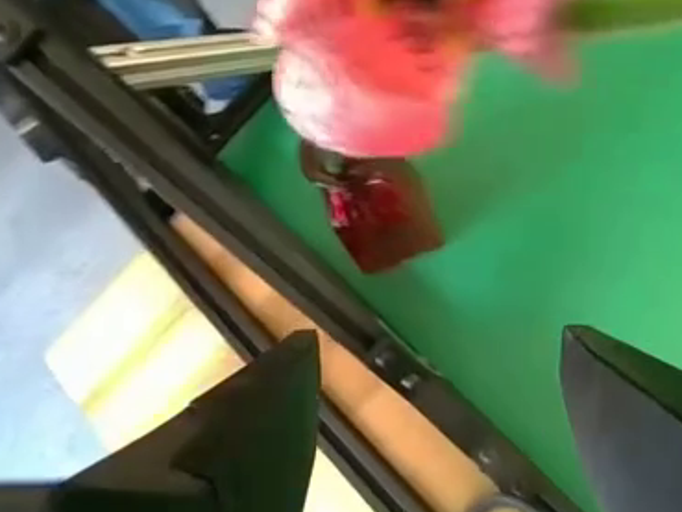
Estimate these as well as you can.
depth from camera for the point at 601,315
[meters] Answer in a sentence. The distance between the lens and the point at 601,315 is 0.316 metres.
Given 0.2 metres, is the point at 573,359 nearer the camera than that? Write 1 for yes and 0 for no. 1
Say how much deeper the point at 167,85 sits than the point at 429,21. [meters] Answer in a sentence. The point at 167,85 sits deeper in the scene than the point at 429,21, by 0.240 metres.
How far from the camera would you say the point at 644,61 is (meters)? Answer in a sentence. The distance from the camera to the point at 644,61 is 0.343 metres.
